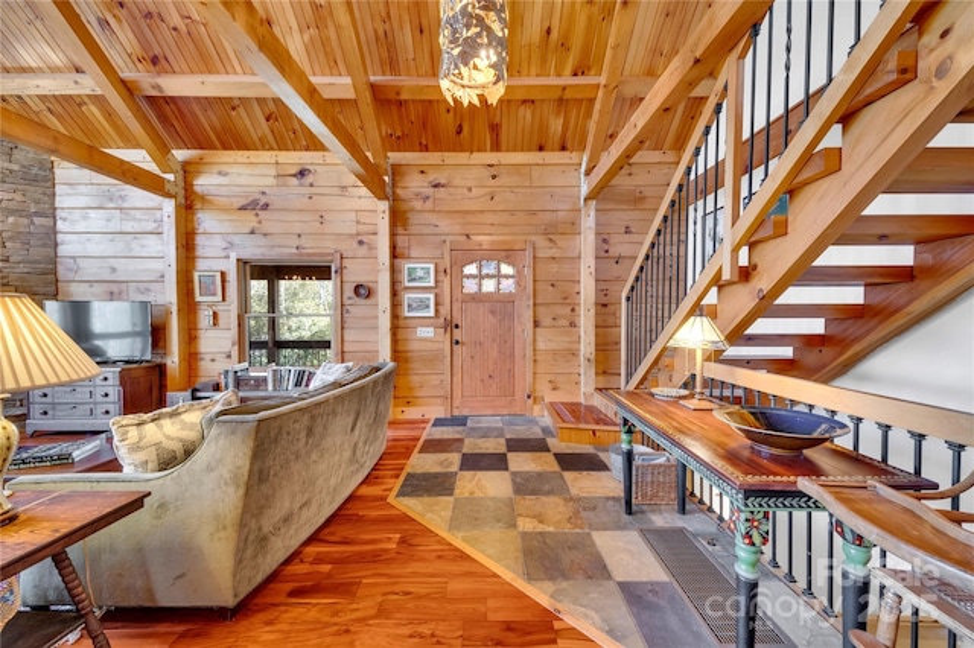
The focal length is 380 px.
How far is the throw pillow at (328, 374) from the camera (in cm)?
316.8
